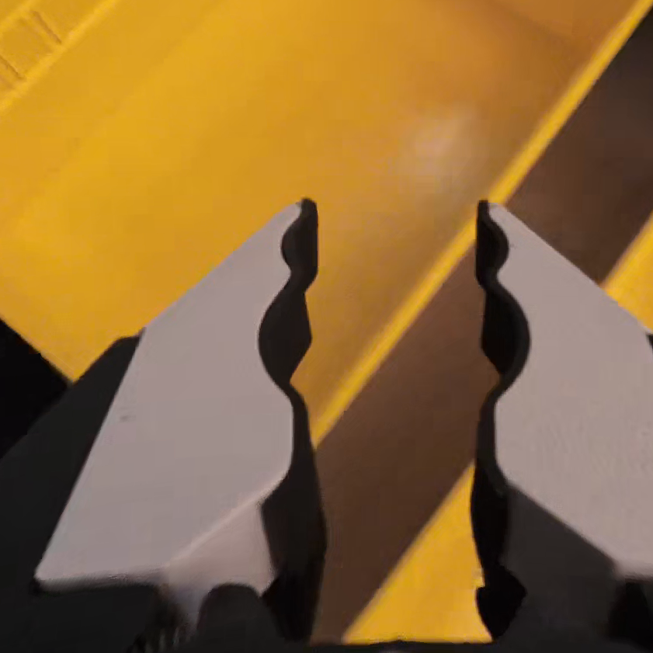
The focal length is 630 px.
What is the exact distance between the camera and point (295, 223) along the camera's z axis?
0.403 ft

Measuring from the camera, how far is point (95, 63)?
30.4 cm

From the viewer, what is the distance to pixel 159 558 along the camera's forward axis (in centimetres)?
6.9

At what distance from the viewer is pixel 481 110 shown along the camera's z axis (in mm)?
312

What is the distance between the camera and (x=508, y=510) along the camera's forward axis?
7.1 centimetres

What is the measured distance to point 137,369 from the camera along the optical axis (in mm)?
92

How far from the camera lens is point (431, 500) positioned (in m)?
0.288

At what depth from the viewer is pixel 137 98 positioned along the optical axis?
335 mm

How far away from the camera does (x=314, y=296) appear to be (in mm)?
308
